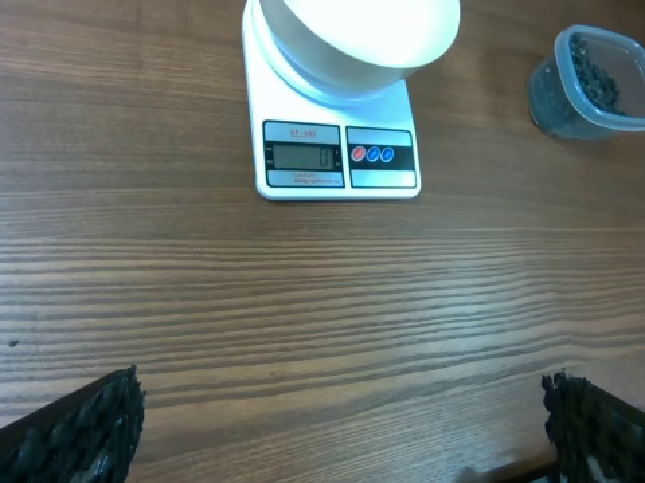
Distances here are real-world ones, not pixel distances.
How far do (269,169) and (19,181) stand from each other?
0.544 ft

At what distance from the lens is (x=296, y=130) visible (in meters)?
0.358

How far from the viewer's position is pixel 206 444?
0.302m

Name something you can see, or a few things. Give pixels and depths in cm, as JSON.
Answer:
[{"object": "scale", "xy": [333, 154], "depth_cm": 36.9}]

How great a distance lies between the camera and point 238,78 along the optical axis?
376 mm

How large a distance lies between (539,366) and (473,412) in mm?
94

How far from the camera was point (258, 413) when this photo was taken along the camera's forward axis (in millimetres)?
318

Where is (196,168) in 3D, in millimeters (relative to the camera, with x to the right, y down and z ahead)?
(-96, -57, 345)

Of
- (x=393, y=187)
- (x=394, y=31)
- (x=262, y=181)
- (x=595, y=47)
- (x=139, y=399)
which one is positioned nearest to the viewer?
(x=139, y=399)

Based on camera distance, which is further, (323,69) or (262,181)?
(262,181)

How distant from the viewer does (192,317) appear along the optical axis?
1.044 feet

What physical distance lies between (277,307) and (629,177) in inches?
19.97

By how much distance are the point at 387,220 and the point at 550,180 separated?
232mm

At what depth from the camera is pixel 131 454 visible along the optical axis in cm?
9.6

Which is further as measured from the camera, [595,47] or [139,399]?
[595,47]

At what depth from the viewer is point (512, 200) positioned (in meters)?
0.459

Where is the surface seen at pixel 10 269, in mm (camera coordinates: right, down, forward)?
(-196, 17, 287)

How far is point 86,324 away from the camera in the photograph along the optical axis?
0.966 feet
